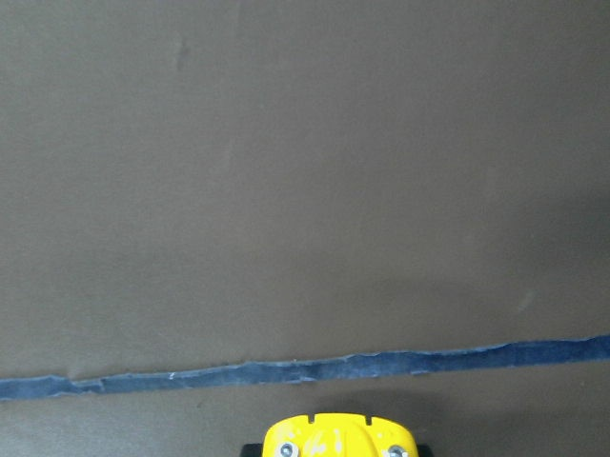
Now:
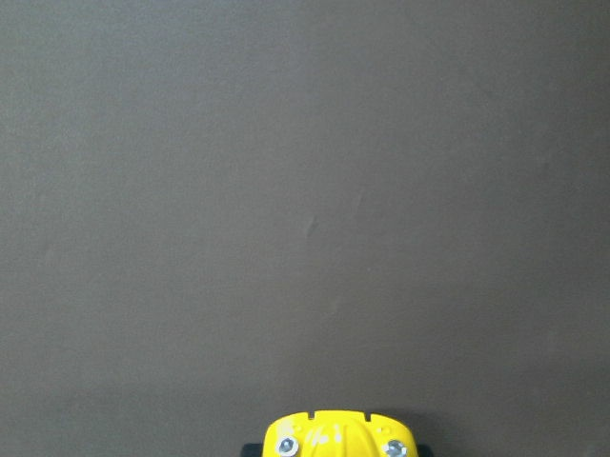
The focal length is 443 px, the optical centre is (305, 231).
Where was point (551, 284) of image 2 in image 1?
[479, 151]
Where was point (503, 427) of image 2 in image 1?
[423, 305]
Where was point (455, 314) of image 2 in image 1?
[368, 193]
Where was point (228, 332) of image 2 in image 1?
[121, 231]
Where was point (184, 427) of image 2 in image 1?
[96, 326]
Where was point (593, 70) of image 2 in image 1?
out of view
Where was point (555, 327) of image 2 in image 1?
[481, 199]
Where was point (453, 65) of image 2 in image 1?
out of view
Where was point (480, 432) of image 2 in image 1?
[399, 312]
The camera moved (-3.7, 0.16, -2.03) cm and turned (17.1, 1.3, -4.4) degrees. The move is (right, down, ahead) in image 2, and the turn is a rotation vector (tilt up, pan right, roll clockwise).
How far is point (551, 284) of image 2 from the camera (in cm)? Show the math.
In image 1: (479, 151)
Lens distortion: small
Without the rotation = (479, 151) rotated by (-17.1, -1.3, 4.4) degrees = (467, 297)
Parallax in x = 467 - 551 = -84 px
Pixels from centre = 467 - 305 = 162 px
Depth = (focal length · move right - pixels from centre · move ahead) / parallax = (443 · (-3.7) - 162 · (-2.03)) / (-84) = (-1639.1 - (-328.86)) / (-84) = -1310.24 / (-84) = 15.6 cm
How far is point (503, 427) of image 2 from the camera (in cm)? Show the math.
In image 1: (423, 305)
Lens distortion: small
Without the rotation = (423, 305) rotated by (-17.1, -1.3, 4.4) degrees = (412, 461)
Parallax in x = 412 - 503 = -91 px
Pixels from centre = 412 - 305 = 107 px
Depth = (focal length · move right - pixels from centre · move ahead) / parallax = (443 · (-3.7) - 107 · (-2.03)) / (-91) = (-1639.1 - (-217.21)) / (-91) = -1421.89 / (-91) = 15.6 cm
